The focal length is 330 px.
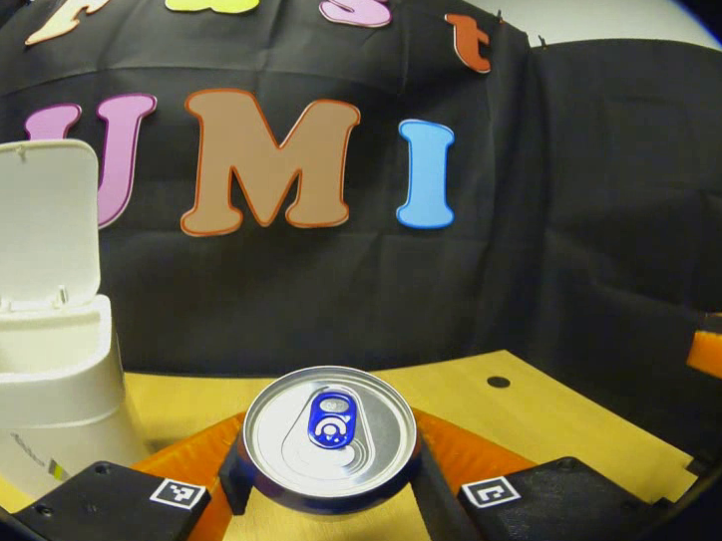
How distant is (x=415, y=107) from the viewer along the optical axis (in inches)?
23.82

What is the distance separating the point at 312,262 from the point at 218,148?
1.004 feet

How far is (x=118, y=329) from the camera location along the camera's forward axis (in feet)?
1.625

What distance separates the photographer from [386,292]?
69.4cm

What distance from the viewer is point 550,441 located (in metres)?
0.373

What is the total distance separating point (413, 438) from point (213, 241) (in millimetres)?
530

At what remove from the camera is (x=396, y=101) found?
58.7 centimetres

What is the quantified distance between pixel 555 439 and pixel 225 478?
1.756 ft

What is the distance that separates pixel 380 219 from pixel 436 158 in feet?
0.681

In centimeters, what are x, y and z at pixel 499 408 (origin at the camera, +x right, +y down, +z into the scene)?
(25.8, 28.6, 48.7)

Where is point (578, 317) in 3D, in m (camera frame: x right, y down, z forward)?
(0.528, 0.129, 0.620)

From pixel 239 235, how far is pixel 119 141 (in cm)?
31.9

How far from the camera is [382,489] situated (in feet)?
0.283

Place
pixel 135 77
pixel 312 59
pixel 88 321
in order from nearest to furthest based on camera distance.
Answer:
pixel 88 321 → pixel 135 77 → pixel 312 59

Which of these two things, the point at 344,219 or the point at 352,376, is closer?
the point at 352,376

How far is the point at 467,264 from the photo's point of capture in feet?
2.395

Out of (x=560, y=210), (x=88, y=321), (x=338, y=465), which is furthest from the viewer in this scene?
(x=560, y=210)

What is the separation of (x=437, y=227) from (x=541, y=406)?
0.488 metres

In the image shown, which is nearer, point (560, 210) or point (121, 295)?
point (121, 295)

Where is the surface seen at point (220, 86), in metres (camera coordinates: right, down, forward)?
(-0.253, -0.392, 0.450)

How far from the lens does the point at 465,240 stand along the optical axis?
0.714m

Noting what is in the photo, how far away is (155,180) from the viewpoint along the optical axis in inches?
17.75

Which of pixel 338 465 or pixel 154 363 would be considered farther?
pixel 154 363
